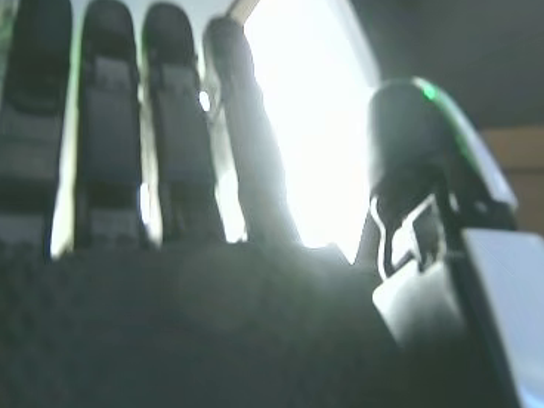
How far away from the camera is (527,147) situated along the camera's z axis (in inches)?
77.95

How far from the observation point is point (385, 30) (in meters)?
0.917

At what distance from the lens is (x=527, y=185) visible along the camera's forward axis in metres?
1.973

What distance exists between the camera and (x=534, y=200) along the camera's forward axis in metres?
1.952

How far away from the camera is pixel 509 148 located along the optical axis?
6.620ft

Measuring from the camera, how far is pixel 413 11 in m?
0.866

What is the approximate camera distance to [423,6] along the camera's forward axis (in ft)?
2.795
